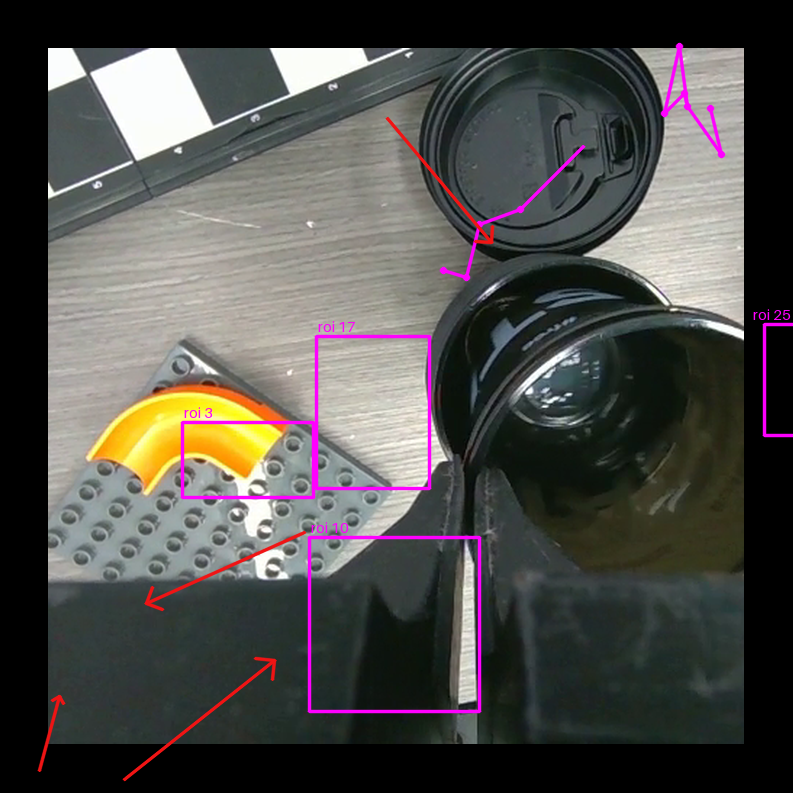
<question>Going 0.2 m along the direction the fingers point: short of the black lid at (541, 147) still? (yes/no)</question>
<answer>No</answer>
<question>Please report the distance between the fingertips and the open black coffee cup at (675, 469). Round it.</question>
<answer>The fingertips are 0.06 m from the open black coffee cup at (675, 469).</answer>
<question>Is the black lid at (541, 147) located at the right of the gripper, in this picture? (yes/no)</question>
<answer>Yes</answer>
